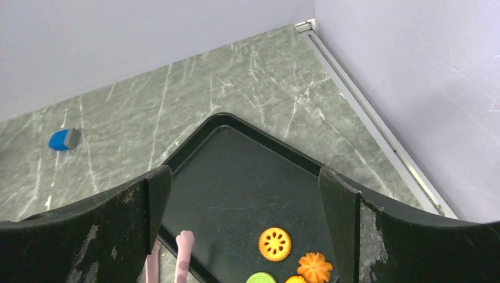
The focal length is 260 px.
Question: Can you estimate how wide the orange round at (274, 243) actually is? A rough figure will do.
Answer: 2 inches

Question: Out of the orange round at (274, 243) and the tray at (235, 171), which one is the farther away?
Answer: The tray

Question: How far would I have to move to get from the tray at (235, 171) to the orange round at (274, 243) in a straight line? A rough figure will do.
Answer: 5 inches

